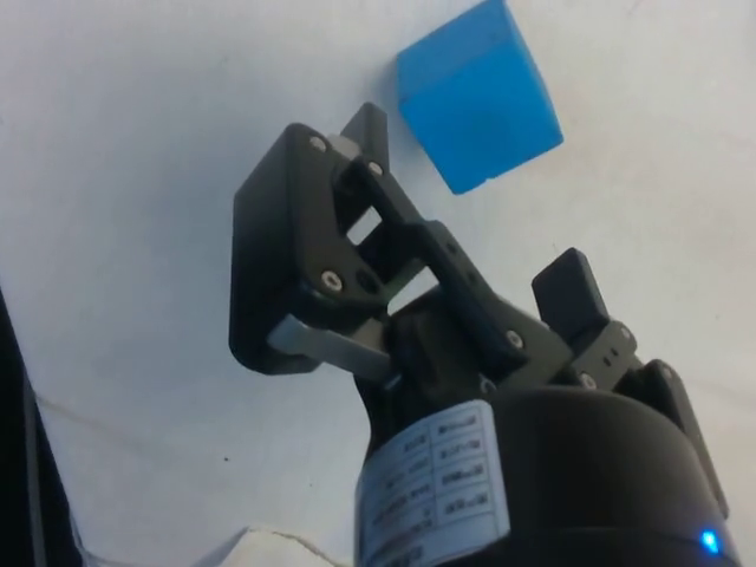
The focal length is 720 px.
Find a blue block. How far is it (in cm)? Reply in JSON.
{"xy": [476, 106], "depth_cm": 27.7}
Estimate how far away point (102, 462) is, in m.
0.519
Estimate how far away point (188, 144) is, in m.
0.351
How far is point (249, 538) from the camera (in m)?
0.572
